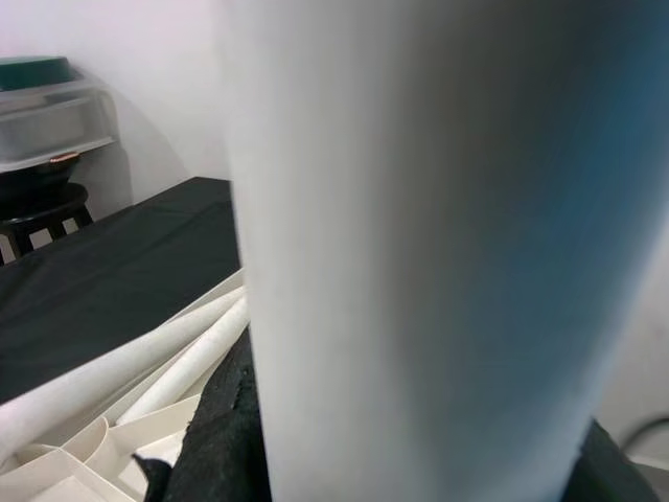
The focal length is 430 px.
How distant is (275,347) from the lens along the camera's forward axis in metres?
0.06

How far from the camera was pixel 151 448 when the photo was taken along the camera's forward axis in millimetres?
368

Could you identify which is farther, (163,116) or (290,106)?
(163,116)

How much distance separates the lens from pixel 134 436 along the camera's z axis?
371mm

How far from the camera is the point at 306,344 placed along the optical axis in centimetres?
5.6

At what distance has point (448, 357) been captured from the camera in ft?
0.17

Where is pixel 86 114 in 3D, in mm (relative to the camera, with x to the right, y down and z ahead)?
(-553, -302, 898)

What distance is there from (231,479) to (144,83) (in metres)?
0.97

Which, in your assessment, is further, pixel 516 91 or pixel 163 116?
pixel 163 116

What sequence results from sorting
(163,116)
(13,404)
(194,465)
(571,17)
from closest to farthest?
1. (571,17)
2. (194,465)
3. (13,404)
4. (163,116)

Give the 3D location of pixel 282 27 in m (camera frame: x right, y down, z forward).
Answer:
(-0.011, -0.043, 0.078)

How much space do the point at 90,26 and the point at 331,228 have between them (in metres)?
1.04

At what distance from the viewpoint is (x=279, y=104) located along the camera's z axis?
1.78 inches

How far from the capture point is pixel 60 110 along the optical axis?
0.85m

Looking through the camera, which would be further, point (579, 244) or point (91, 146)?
point (91, 146)

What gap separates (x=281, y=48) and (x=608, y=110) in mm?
59

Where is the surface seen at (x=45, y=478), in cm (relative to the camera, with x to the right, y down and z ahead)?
(-23.9, 18.2, 33.6)

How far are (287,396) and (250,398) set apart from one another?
0.01 m

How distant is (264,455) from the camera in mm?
68

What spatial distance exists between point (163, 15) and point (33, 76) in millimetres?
287

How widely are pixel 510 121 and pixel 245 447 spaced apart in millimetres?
58

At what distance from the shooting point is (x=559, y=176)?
44 millimetres

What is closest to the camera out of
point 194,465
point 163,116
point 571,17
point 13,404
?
point 571,17
